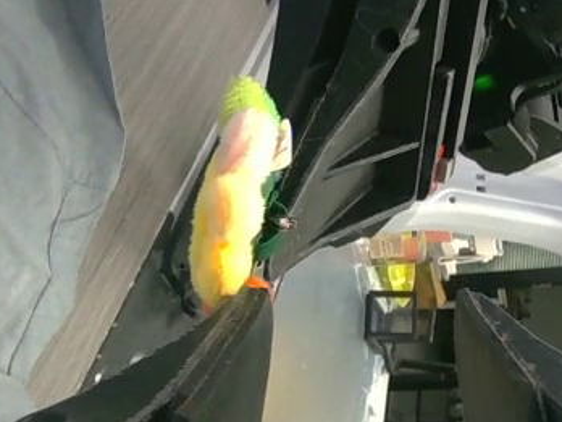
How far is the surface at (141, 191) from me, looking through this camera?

43.6 cm

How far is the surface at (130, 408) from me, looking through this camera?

8.2 cm

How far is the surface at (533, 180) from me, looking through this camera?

47.3 cm

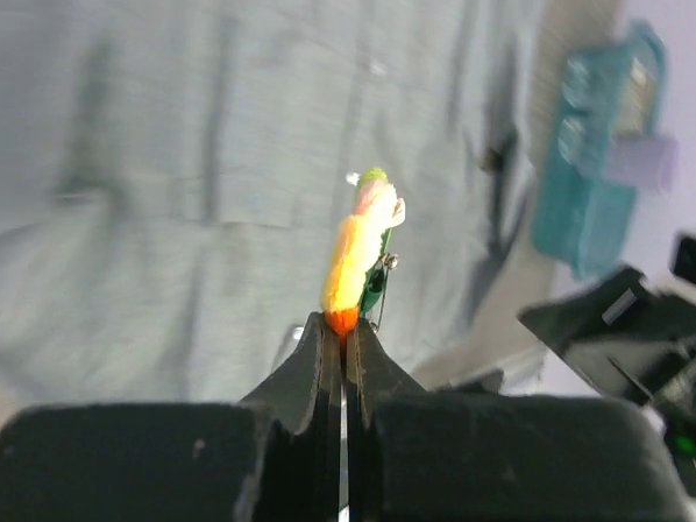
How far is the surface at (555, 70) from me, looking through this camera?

63.6 cm

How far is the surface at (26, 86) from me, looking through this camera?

19.3 cm

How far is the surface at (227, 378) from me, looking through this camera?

33.1 cm

